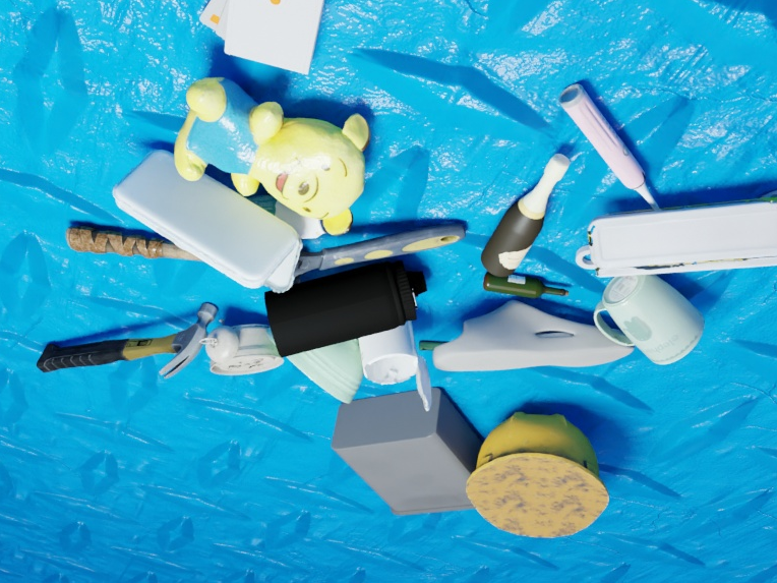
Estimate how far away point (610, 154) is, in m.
0.96
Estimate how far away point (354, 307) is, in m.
1.13
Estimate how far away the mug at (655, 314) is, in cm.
113.4
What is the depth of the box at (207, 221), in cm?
108.5
